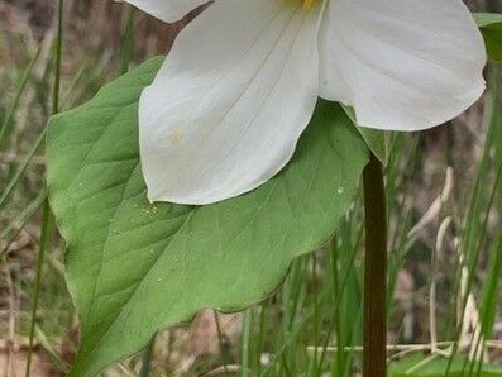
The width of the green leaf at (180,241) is 6 centimetres.
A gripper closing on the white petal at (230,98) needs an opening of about 3 centimetres.
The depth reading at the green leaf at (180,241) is 30 centimetres.
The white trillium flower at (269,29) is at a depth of 31 centimetres.
